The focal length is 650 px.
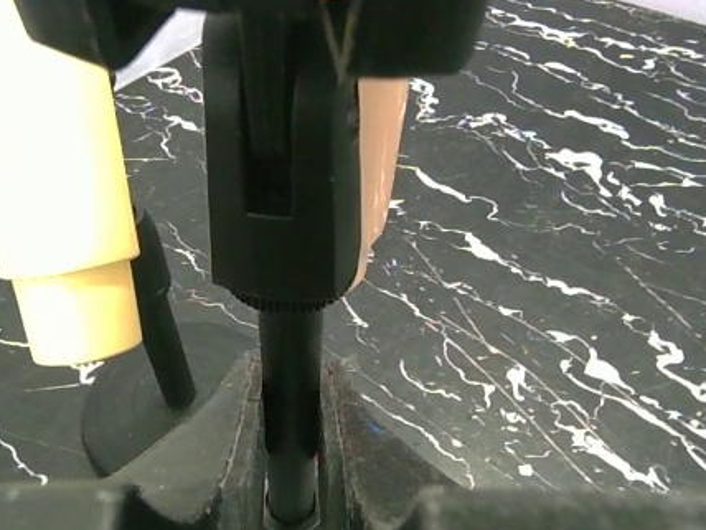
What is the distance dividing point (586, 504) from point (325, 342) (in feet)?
1.14

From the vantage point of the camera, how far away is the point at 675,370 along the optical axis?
373 mm

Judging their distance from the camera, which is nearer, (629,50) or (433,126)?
(433,126)

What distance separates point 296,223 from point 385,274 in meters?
0.33

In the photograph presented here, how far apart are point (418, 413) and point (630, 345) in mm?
134

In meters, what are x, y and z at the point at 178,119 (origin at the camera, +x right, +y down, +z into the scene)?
(-0.144, -0.120, 0.529)

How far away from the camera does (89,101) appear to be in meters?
0.13

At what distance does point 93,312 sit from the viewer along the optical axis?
13.5 centimetres

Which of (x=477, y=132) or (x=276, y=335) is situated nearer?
(x=276, y=335)

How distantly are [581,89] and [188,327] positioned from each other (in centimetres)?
39.1

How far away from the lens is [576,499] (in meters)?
0.03

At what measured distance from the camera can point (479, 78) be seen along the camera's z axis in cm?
57.5

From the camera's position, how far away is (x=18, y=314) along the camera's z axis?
388 millimetres

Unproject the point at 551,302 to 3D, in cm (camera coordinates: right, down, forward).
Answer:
(12.1, 2.3, 40.4)

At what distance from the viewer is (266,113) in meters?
0.08

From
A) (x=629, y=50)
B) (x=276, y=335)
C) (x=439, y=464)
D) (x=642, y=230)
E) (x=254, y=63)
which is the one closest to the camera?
(x=254, y=63)

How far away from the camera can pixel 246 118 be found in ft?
0.26

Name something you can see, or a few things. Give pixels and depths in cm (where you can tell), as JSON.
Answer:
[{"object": "yellow microphone", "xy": [33, 139], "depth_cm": 12.4}, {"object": "peach-pink microphone", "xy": [383, 172]}, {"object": "thin stand pole", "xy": [289, 387], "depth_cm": 11.3}]
